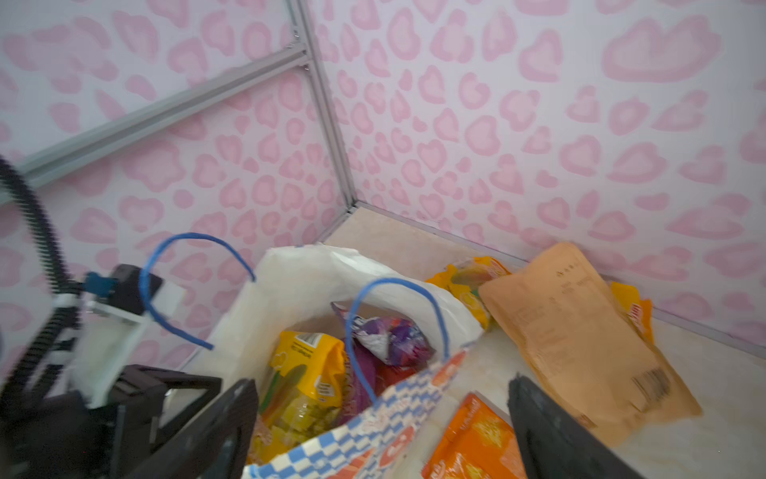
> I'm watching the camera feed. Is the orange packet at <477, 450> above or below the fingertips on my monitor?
below
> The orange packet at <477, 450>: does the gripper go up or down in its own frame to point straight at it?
down
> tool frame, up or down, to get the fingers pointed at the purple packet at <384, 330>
down
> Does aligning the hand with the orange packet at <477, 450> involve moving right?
yes
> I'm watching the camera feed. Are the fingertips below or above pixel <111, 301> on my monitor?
below
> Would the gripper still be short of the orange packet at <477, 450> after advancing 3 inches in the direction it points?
yes
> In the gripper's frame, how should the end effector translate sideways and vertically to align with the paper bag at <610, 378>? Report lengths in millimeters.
313 millimeters to the right / 229 millimeters down
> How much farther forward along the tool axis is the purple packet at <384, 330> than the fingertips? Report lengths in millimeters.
223 millimeters
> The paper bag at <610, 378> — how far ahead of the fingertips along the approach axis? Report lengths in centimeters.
17.9 centimeters
